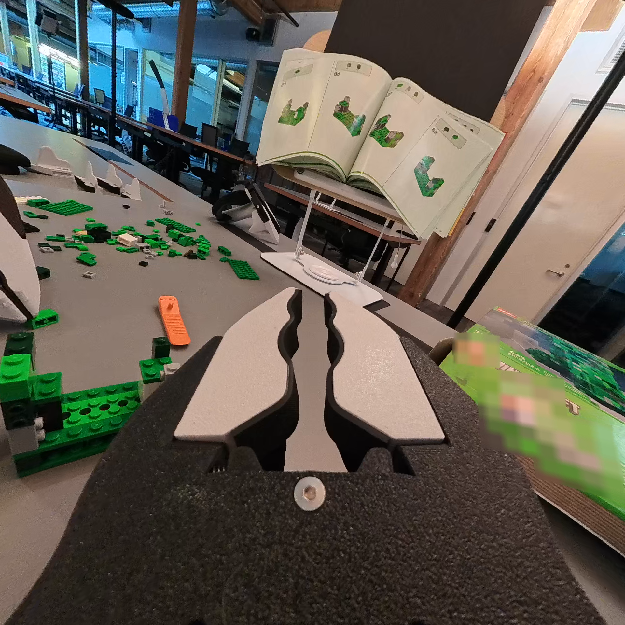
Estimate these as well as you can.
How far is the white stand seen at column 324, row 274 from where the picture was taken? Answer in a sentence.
It's roughly 0.514 metres from the lens.
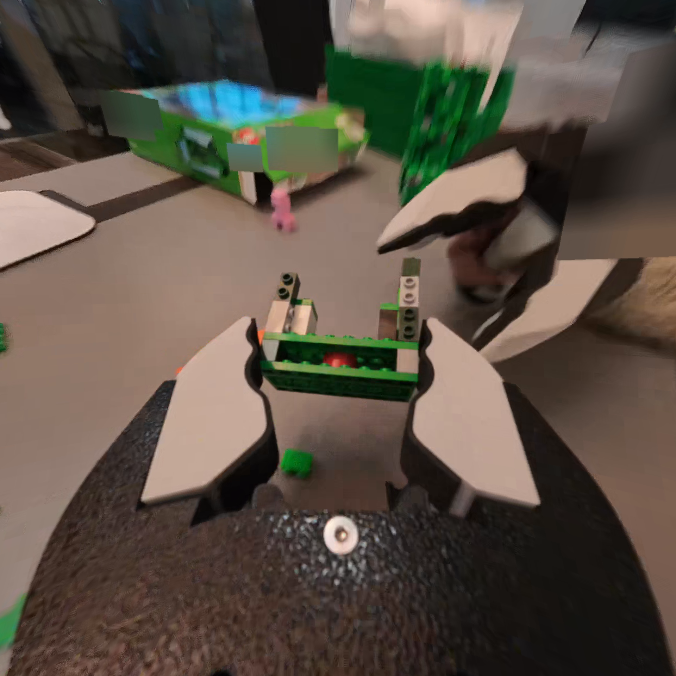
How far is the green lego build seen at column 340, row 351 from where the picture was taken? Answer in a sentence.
It's roughly 0.119 metres from the lens.
